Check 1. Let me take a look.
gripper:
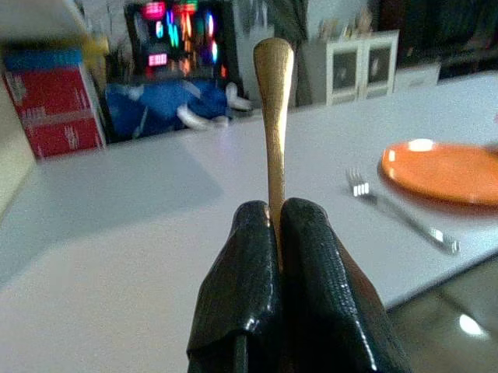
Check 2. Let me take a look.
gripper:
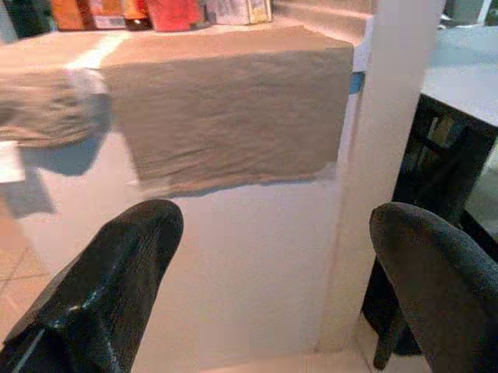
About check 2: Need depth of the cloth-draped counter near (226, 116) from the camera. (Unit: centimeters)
43.6

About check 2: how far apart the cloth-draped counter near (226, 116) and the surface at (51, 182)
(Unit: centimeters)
27.5

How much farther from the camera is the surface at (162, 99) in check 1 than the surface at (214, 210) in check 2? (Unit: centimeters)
35.8

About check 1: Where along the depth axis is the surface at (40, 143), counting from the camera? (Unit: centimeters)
72.7

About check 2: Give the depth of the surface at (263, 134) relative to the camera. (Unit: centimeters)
46.1

